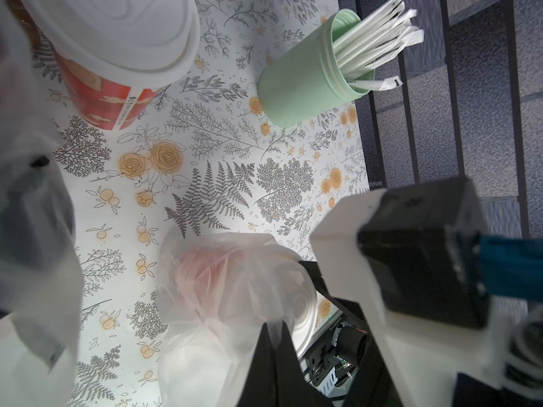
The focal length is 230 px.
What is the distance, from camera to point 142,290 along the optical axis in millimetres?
278

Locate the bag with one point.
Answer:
(216,282)

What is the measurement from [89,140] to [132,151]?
0.137 ft

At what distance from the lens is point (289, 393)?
0.061 metres

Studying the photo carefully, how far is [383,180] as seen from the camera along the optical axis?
0.656m

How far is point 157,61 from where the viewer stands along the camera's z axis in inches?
5.11

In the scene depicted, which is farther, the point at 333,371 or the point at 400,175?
the point at 400,175

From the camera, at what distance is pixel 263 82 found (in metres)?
0.385

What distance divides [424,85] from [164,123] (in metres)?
0.568

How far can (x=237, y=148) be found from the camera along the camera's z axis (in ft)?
1.203

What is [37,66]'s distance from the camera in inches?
8.88

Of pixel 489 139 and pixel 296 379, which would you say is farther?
pixel 489 139

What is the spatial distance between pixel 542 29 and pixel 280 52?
443mm

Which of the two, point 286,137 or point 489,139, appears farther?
point 489,139

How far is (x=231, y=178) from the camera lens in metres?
0.358

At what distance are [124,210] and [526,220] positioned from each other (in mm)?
715

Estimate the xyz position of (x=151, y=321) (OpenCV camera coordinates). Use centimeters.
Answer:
(-14.9, 13.6, 28.3)

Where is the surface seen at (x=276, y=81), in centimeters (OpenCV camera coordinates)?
(0.8, -18.1, 36.1)
